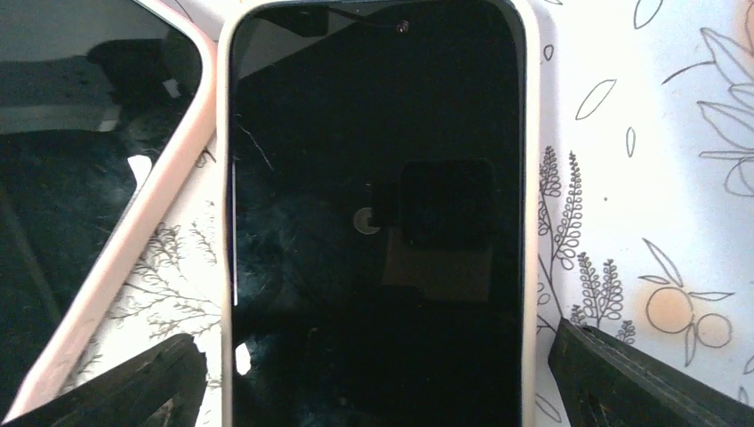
L/R offset from the gripper to the half-out phone @ x=378, y=97:
left: 0.1 inches
the phone case @ x=51, y=369 in-plane gripper correction:
left: 3.6 inches, then down: 0.4 inches
wrist cam up-down from the tool axis to the half-out phone @ x=378, y=97:
up: 2.3 inches
remaining stroke from the jaw tips to the half-out phone @ x=378, y=97:
0.9 inches
